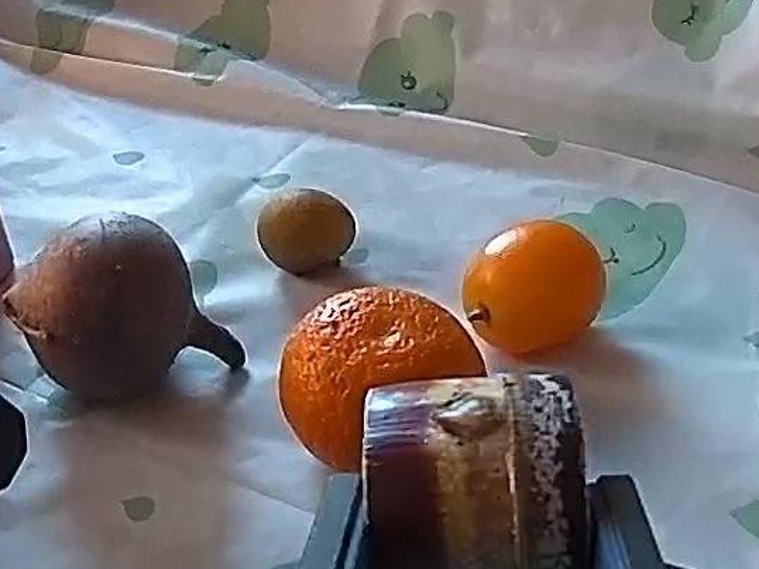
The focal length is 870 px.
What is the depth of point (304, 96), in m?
0.346
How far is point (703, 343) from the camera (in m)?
0.235
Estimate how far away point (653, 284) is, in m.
0.258
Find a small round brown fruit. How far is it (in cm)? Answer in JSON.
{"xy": [302, 225], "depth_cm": 25.5}
